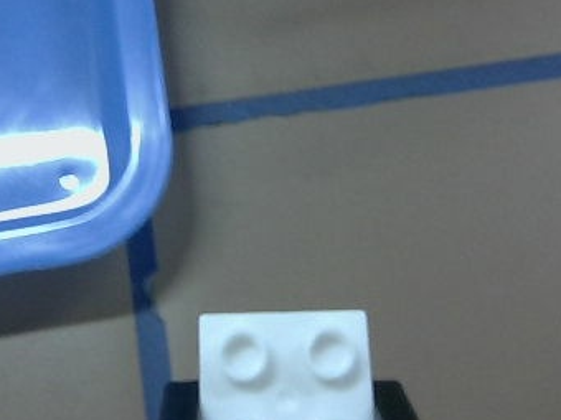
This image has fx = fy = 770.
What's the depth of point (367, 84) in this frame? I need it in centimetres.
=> Roughly 28.5 cm.
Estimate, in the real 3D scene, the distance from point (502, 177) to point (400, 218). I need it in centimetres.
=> Close to 4.0 cm.
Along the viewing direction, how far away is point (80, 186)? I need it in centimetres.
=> About 26.8 cm.
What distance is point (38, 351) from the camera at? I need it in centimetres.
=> Its depth is about 25.2 cm.
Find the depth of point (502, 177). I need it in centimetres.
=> Looks like 27.6 cm.
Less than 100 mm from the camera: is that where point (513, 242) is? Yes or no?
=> No
